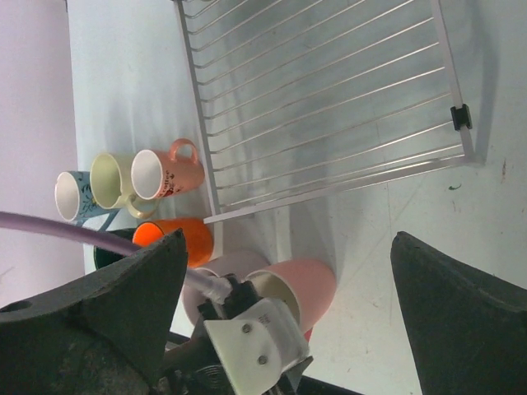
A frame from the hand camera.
To sit at the horizontal centre of the frame, the orange cup at (x=151, y=230) should move right.
The handle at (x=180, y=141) and the pink cup at (x=297, y=280) differ in distance from the gripper's fingertips, and the farther object is the handle.
The way the orange cup at (x=151, y=230) must go, vertically in the frame, to land at the handle is up.
In image terms, to be aligned with the gripper, the small pink-handled cup at (x=166, y=172) must travel to the right.
Sliding the pink cup at (x=297, y=280) over to the small pink-handled cup at (x=166, y=172) would move it in the image in this vertical direction: up.
